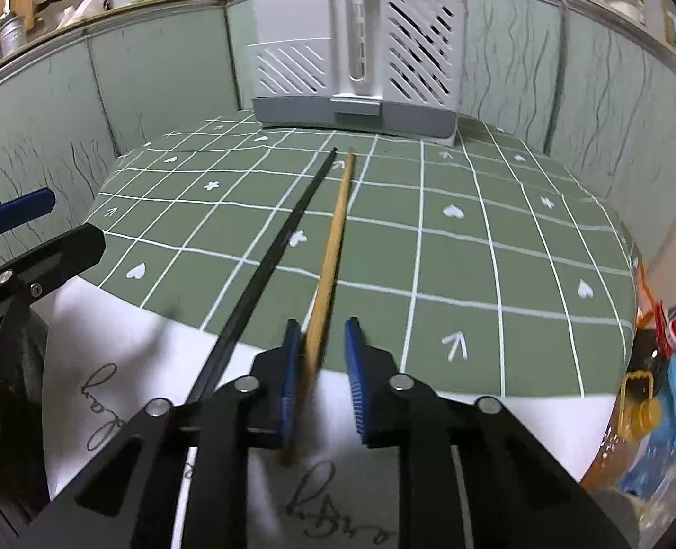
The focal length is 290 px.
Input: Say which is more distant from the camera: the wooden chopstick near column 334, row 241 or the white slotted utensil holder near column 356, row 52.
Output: The farther one is the white slotted utensil holder.
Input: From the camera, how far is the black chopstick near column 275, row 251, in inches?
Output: That's 6.5 in.
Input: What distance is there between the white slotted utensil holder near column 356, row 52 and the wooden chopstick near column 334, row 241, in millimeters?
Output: Looks like 220 mm.
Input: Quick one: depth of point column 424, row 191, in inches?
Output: Approximately 8.1 in.
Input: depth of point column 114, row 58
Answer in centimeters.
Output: It's about 38.7 cm away.
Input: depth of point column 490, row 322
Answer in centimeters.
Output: Roughly 13.1 cm.
